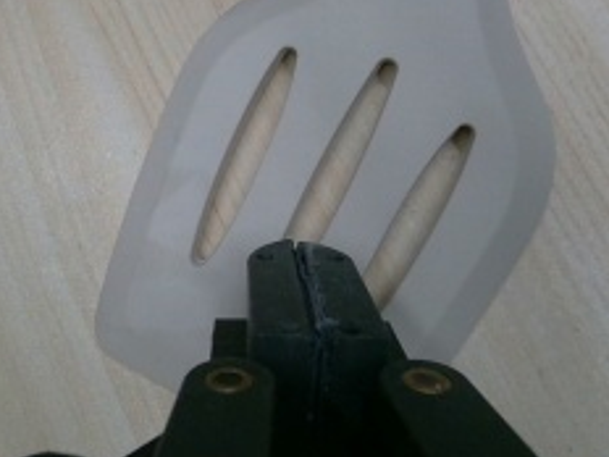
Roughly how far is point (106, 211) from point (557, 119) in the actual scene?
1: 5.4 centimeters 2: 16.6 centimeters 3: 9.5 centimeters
3
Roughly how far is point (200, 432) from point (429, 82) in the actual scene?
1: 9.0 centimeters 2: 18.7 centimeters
1
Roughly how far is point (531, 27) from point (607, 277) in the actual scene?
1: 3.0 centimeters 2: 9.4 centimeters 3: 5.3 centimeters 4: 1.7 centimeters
3
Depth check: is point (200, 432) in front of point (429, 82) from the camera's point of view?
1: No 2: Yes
2
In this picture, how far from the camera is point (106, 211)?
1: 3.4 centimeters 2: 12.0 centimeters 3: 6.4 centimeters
2
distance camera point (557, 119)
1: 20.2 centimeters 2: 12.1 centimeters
2
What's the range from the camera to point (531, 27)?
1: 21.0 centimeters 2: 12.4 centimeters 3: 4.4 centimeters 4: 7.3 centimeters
2
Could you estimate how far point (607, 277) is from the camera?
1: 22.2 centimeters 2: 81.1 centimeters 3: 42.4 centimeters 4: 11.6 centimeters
4
